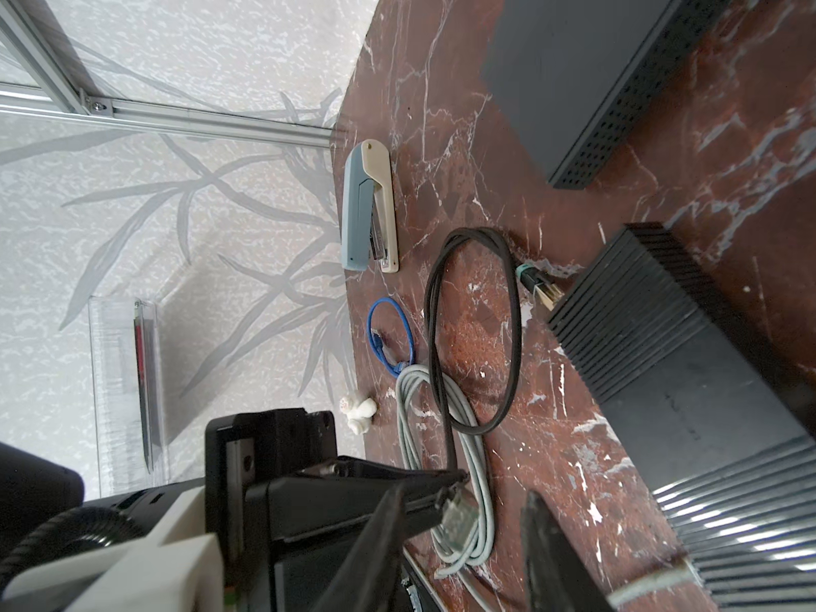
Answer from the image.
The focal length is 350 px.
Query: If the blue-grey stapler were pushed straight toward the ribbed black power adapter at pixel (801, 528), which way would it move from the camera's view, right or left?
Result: right
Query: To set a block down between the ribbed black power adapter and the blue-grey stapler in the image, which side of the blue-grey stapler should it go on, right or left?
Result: right
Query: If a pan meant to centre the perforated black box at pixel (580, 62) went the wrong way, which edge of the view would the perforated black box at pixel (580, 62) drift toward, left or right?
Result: right
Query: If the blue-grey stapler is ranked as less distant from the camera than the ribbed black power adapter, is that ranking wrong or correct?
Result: wrong
